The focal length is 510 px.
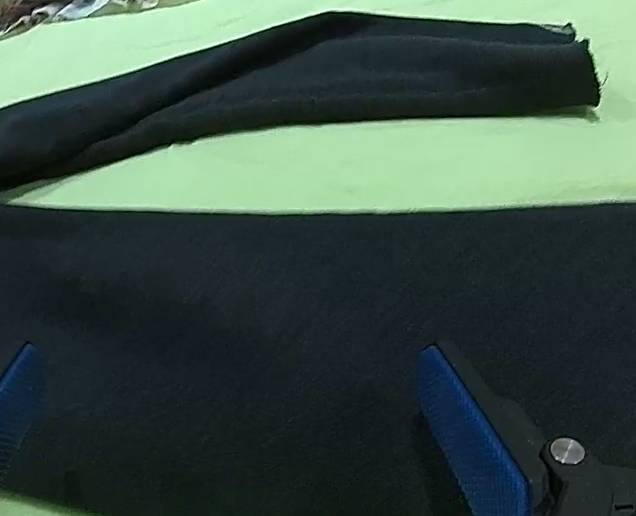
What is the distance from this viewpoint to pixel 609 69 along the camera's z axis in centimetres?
25.6

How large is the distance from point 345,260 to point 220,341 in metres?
0.050

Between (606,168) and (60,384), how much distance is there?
0.235m

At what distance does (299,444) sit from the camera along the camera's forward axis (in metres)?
0.132

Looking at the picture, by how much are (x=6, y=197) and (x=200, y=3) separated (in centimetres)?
25.1

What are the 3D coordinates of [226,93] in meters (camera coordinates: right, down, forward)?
(-0.048, -0.089, 0.260)

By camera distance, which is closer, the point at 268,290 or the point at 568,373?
the point at 568,373

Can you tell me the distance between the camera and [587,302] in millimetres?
149

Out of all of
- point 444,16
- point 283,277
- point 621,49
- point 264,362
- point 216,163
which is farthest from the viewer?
point 444,16

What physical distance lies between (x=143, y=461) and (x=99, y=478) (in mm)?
15

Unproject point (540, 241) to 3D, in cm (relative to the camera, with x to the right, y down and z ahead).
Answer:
(8.0, -0.4, 16.7)

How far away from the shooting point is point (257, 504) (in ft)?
0.403

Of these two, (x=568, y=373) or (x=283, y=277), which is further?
(x=283, y=277)

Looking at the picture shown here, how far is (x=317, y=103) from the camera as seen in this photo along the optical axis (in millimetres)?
240

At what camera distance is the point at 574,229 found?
0.552 ft

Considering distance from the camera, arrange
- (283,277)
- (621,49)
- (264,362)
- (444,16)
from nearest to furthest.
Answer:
(264,362)
(283,277)
(621,49)
(444,16)

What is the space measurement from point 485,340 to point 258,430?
71 mm

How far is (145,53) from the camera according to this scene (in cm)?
34.2

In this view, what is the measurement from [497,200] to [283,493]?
134 millimetres

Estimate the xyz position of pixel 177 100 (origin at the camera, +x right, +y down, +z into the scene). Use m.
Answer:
(-0.078, -0.088, 0.266)

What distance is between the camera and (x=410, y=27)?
0.275 meters

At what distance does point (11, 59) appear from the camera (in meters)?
0.369

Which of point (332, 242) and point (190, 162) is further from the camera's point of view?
point (190, 162)
